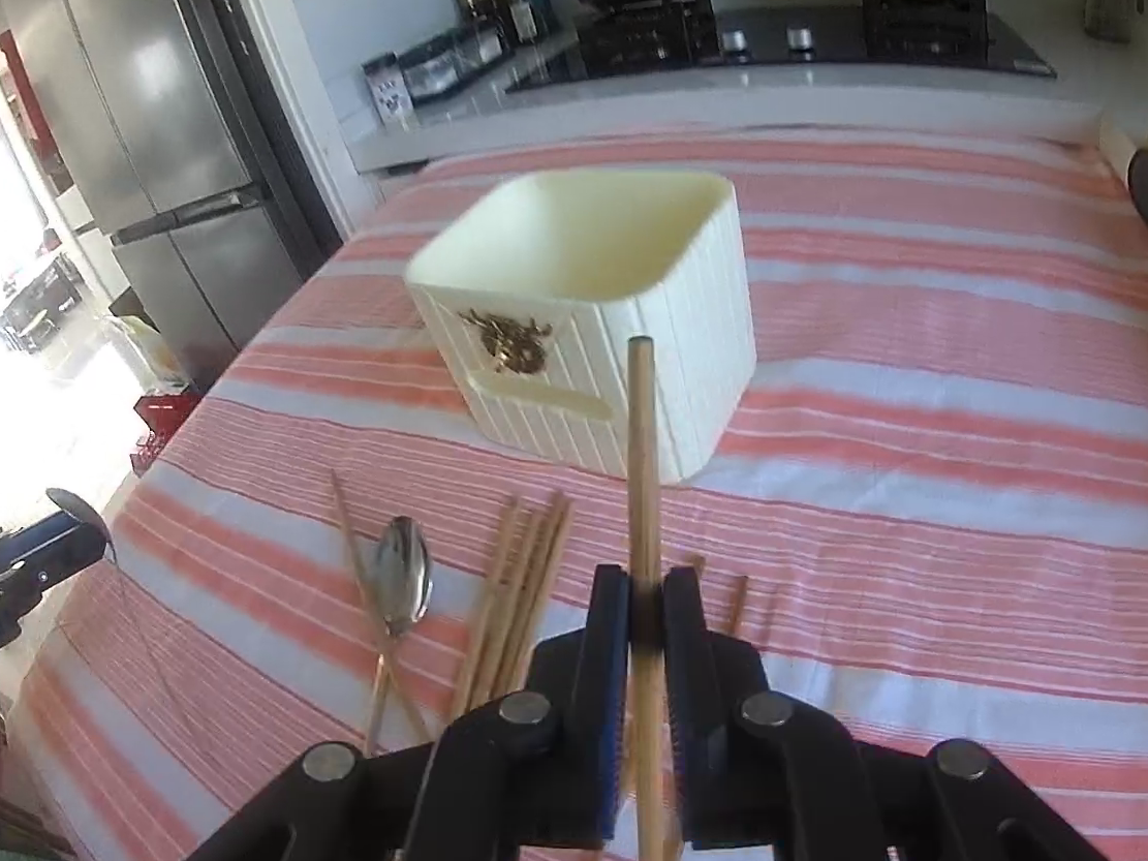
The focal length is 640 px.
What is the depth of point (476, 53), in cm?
96.1
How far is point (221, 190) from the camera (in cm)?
92.2
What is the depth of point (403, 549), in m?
0.328
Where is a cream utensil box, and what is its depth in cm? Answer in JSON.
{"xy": [494, 270], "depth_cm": 38.7}
